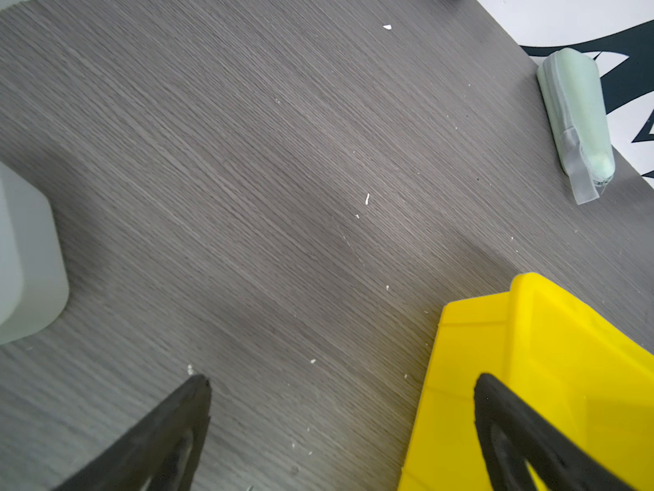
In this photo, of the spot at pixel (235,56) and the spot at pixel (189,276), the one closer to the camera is the spot at pixel (189,276).
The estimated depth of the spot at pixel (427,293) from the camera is 21 centimetres.
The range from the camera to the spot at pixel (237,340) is 15 centimetres.
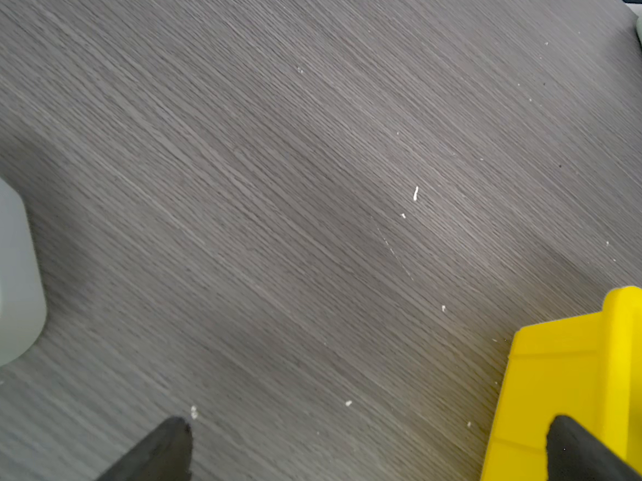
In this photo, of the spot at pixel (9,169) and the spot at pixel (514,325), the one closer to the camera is the spot at pixel (9,169).
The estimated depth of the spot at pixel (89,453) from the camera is 14 centimetres.
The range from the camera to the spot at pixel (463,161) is 24 centimetres.
